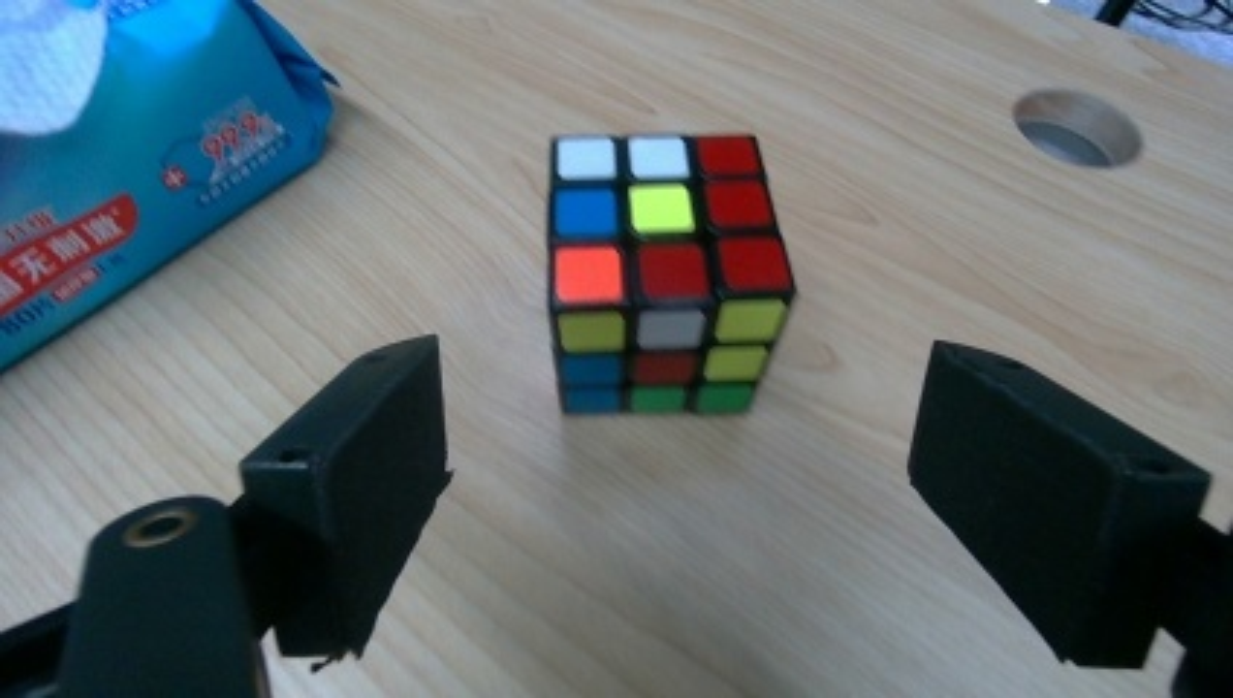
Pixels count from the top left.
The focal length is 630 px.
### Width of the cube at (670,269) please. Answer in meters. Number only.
0.053

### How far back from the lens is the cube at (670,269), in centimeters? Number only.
14.2

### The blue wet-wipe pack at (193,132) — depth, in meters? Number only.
0.193

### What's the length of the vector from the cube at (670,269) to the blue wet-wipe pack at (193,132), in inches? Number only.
6.3

